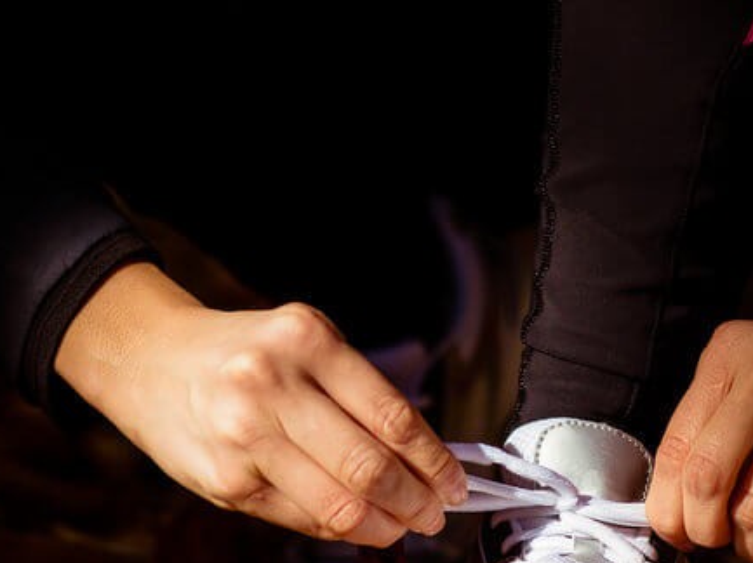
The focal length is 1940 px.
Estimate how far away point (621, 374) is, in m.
0.749
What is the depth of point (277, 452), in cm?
67.8
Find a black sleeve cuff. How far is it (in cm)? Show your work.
Location: (66, 311)
Opposite edges: (25, 397), (124, 228)
Span in the image = √((124 − 25)² + (397 − 228)²) = 196 px
Physical span ≈ 7.3 cm
Depth = focal length × physical span / span in the image = 1940 × 7.3 / 196 = 72.3 cm
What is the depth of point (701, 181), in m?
0.725
